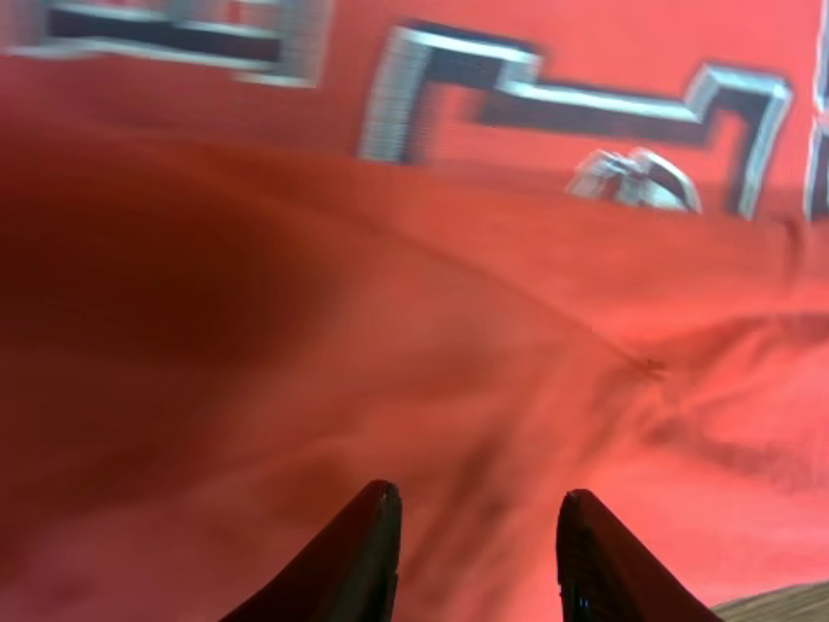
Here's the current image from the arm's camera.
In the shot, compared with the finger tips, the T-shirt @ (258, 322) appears higher.
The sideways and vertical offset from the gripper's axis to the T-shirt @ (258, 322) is 5 cm to the left and 2 cm up.
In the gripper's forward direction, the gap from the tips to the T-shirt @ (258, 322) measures 3 cm.
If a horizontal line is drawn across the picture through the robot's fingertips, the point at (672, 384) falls above it.
